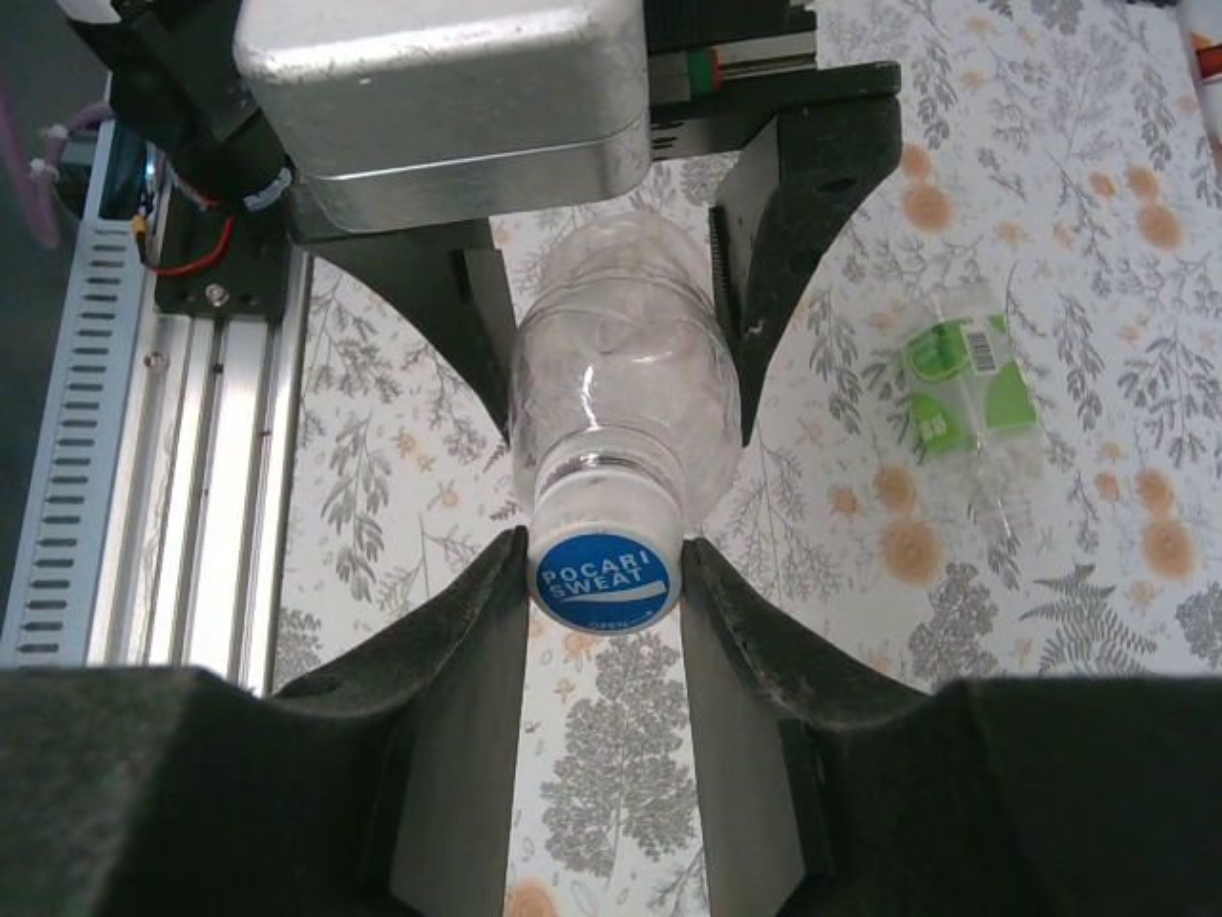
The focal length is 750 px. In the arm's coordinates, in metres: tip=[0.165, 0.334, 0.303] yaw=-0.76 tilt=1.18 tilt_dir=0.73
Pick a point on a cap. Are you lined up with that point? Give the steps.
Cap: pixel (604, 572)
Spot straight below the gripper: (605, 552)
Offset right in the picture ≈ -0.002 m
Offset up in the picture ≈ -0.006 m
Picture right, in the arm's axes = (cos(yaw), sin(yaw)) = (cos(-0.76), sin(-0.76)) = (0.725, -0.689)
Picture up, in the arm's axes = (-sin(yaw), cos(yaw)) = (0.689, 0.725)
Move = offset right × picture right + offset up × picture up = -0.002 × (0.725, -0.689) + (-0.006) × (0.689, 0.725) = (-0.006, -0.003) m
Goal = tip + move = (0.165, 0.334) + (-0.006, -0.003) = (0.159, 0.331) m
Distance to move = √((-0.006)² + (-0.003)²) = 0.007 m
Lined up (within 0.02 m)? 0.007 < 0.02, so yes
